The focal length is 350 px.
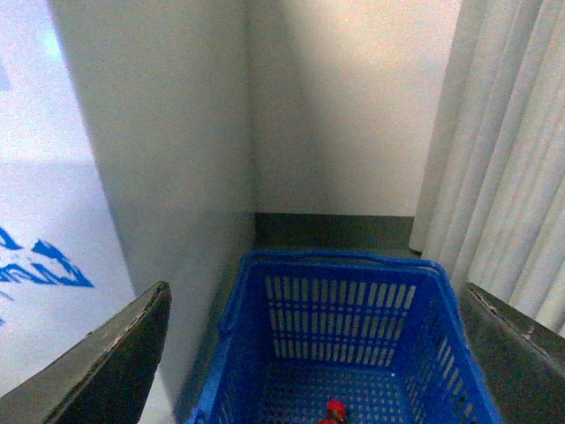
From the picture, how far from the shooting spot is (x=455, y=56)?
64.5 cm

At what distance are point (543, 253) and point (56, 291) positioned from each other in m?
0.506

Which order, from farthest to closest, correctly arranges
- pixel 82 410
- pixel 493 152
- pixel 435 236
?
1. pixel 435 236
2. pixel 493 152
3. pixel 82 410

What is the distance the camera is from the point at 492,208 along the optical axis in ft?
1.732

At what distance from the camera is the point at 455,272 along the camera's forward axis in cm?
66.8

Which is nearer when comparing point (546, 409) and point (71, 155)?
point (546, 409)

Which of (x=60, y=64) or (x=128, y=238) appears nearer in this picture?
(x=60, y=64)

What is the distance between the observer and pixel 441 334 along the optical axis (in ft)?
1.687

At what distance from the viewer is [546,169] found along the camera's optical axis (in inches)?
15.98

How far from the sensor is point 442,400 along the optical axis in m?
0.508

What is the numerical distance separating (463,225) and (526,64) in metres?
0.275

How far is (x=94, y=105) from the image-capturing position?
0.712ft

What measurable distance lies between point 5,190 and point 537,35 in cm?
56.3

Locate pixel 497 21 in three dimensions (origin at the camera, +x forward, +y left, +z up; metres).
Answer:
(0.498, -0.307, 0.278)

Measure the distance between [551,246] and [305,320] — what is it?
1.344 feet

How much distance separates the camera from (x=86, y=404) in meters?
0.065

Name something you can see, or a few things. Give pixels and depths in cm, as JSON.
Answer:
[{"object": "blue basket", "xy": [335, 328], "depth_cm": 66.2}, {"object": "red cap", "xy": [336, 407], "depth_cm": 60.2}]

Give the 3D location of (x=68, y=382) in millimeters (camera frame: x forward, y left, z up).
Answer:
(64, 39, -30)
